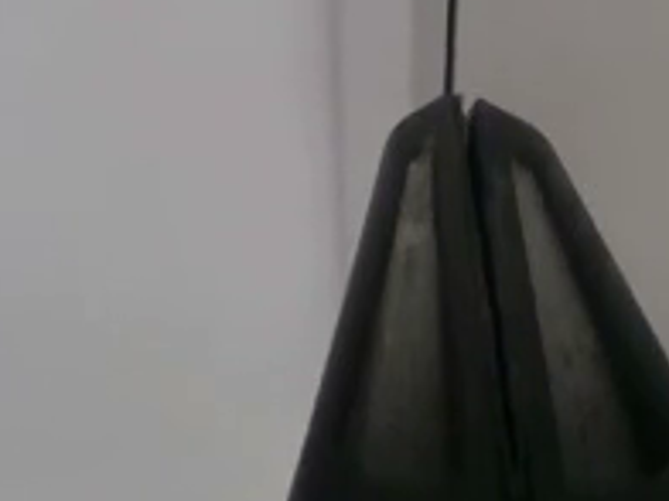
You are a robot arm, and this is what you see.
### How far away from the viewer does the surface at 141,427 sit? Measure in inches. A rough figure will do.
Approximately 35 in

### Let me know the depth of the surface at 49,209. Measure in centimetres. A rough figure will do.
Approximately 74 cm

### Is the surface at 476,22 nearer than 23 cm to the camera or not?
No

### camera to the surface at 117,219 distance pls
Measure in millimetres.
Approximately 753 mm

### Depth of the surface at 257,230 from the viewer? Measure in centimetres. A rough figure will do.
Approximately 77 cm

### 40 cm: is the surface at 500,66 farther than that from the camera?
No

